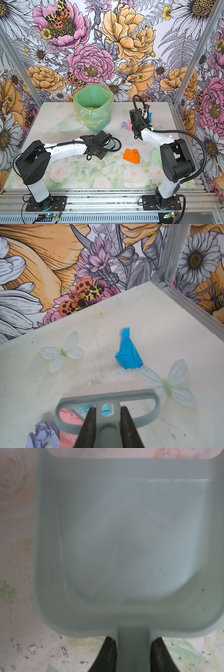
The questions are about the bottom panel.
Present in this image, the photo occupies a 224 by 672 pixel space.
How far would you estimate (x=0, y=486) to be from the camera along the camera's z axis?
0.143 meters

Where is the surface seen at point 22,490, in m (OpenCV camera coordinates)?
(-0.085, -0.064, 0.138)

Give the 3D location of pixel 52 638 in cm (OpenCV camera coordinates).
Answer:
(-6.1, 7.8, 15.0)

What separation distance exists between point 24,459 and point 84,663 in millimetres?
200

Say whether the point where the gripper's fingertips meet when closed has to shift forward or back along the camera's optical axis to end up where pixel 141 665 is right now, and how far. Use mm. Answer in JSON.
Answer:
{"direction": "back", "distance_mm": 21}

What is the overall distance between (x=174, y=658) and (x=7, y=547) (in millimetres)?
199

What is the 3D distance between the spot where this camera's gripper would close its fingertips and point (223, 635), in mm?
92

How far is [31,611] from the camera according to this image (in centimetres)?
15.2

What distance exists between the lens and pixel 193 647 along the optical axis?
11.3 cm

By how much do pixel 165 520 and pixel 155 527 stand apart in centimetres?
1.1

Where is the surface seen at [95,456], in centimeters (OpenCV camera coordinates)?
(-1.4, -8.8, 11.6)

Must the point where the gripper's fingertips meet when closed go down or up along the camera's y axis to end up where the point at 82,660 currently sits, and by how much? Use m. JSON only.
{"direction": "down", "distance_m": 0.051}

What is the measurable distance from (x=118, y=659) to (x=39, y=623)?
11.3 centimetres

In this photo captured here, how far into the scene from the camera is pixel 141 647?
0.073 meters

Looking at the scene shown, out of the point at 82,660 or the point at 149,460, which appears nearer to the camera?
the point at 149,460

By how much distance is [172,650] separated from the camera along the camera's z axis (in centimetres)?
11.8

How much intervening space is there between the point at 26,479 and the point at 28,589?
10.2 centimetres

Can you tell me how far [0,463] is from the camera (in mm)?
140

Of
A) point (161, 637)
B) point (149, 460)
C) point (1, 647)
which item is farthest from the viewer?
point (1, 647)

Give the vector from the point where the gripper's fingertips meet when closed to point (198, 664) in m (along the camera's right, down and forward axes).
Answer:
(0.069, 0.048, 0.019)

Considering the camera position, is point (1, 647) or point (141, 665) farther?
point (1, 647)

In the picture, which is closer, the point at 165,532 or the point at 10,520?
the point at 165,532

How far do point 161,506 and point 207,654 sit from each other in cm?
13.9

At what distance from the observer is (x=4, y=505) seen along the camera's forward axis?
0.145 m

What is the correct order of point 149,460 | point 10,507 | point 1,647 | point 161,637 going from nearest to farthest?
1. point 161,637
2. point 149,460
3. point 10,507
4. point 1,647

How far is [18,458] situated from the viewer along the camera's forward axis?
13.5 cm

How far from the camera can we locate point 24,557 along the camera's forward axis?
146mm
